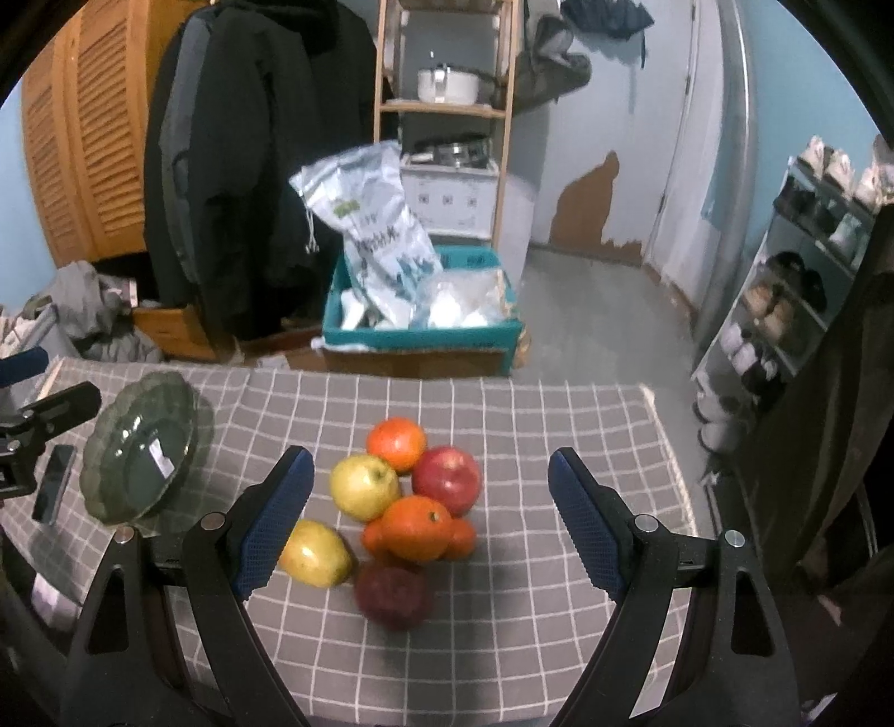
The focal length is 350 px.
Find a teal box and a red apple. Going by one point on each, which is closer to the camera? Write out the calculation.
Teal box: pixel (419, 336), depth ~ 57.9 cm
Red apple: pixel (448, 478), depth ~ 31.5 cm
Depths: 31.5 < 57.9
Closer: red apple
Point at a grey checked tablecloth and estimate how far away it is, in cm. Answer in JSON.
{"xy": [559, 414], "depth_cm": 43.3}
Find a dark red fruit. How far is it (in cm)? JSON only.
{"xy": [393, 596], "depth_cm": 23.4}
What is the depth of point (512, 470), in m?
0.388
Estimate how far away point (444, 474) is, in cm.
31.9
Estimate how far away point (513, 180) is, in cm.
97.7
